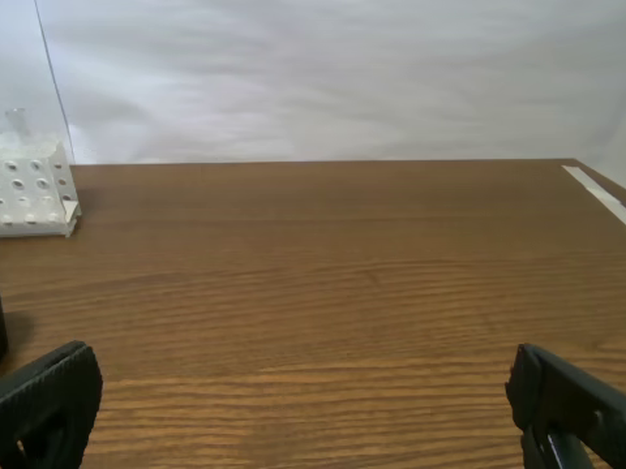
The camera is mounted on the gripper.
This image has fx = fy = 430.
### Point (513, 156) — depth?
Approx. 689 millimetres.

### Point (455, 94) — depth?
Approx. 615 millimetres.

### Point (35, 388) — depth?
Approx. 77 millimetres.

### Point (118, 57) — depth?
Approx. 522 millimetres.

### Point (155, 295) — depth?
Approx. 372 millimetres.

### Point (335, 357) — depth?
Approx. 324 millimetres.

